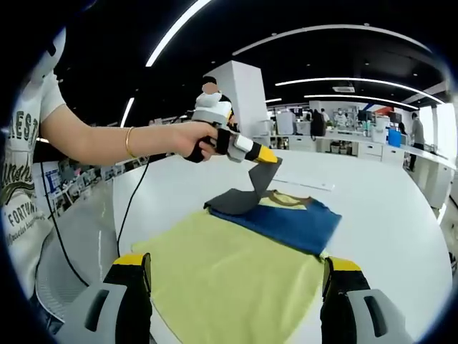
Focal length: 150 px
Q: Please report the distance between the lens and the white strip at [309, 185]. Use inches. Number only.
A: 19.1
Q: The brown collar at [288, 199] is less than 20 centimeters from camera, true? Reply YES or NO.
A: NO
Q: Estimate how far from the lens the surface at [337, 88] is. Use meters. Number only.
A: 3.828
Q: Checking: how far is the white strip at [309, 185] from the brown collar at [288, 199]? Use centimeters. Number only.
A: 13.6
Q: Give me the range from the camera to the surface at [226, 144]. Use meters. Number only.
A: 0.255
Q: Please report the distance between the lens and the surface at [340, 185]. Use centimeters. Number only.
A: 44.9
